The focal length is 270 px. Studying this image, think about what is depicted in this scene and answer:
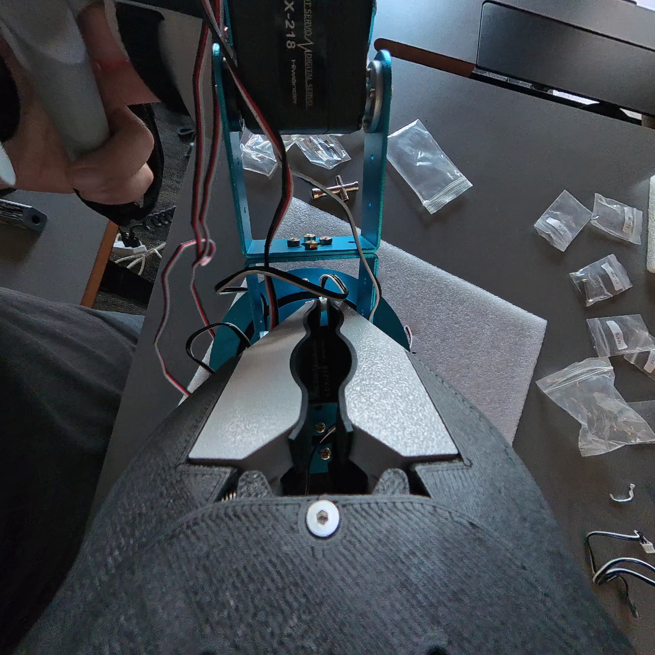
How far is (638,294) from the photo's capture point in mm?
291

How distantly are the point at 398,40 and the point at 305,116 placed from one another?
334mm

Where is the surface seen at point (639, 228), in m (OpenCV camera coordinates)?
(0.342, -0.109, 0.301)

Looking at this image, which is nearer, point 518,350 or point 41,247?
point 518,350

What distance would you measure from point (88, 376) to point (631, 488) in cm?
49.3

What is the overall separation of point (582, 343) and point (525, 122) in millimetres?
249

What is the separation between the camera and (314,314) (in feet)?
0.412

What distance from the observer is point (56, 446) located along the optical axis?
19.1 cm

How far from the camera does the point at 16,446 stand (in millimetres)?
167

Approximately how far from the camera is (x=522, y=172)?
29.6 centimetres

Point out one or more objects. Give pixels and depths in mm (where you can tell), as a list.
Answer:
- dark table [514,124]: 304 mm
- metal cross wrench [335,188]
- black servo [305,63]: 84 mm
- grey foam sheet [461,336]: 259 mm
- loose cable [616,560]
- small white wire connector [323,301]

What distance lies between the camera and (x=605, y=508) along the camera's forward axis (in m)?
0.254

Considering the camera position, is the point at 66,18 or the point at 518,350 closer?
the point at 66,18

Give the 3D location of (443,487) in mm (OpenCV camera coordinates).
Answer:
(25, 34, 59)

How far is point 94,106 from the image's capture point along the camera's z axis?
0.130 m

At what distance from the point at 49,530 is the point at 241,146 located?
34.3cm

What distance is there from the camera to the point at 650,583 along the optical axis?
0.233 meters

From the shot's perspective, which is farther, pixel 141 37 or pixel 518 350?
pixel 518 350
